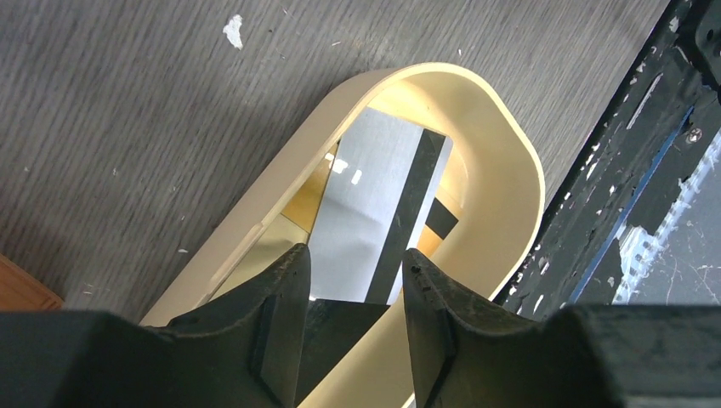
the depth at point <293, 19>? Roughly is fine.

~5 in

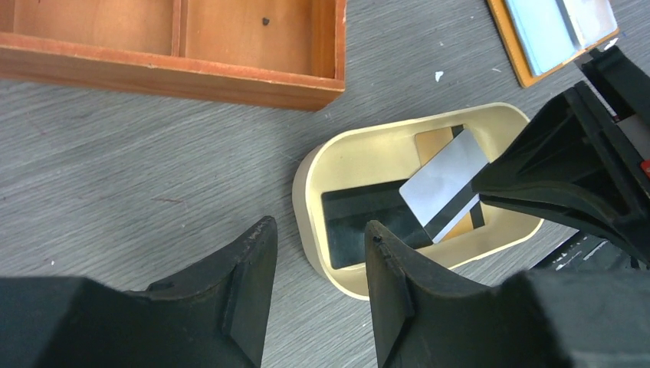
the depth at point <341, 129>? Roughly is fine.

~9 in

